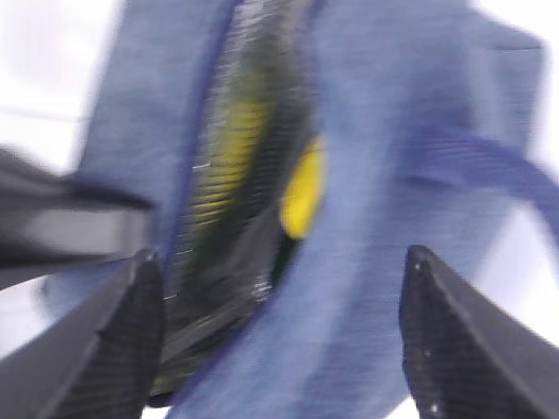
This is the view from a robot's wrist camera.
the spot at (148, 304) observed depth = 11 centimetres
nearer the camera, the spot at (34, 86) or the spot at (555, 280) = The spot at (555, 280)
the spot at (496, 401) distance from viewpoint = 7 centimetres
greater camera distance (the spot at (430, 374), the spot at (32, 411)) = The spot at (430, 374)
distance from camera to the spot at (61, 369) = 8 centimetres
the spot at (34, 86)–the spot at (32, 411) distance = 56 centimetres
